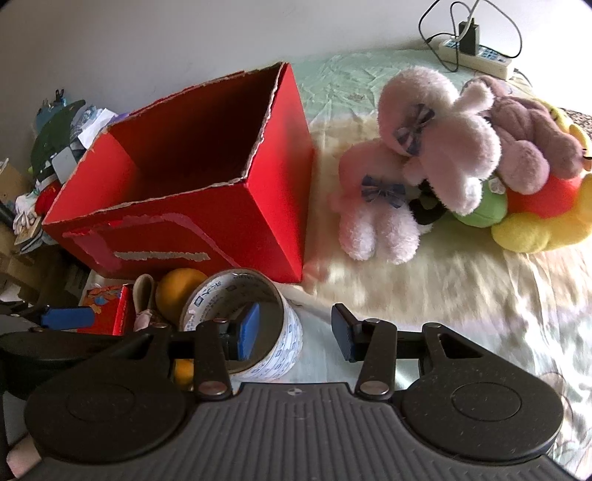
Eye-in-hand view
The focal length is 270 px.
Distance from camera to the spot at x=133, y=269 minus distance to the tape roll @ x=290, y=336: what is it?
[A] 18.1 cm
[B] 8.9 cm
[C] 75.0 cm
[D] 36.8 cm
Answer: [B]
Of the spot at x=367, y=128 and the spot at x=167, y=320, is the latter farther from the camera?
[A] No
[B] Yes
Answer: [A]
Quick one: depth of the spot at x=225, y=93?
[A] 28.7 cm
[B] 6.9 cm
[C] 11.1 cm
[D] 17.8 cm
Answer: [A]
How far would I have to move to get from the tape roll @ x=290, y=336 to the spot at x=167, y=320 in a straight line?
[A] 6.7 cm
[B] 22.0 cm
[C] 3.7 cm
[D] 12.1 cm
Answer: [D]
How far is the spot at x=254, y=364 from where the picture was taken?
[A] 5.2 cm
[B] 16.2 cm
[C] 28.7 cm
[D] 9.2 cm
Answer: [B]
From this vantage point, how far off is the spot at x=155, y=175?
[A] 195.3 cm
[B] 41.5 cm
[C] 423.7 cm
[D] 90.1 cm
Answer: [B]
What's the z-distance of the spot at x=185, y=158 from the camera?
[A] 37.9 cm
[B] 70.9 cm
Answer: [A]
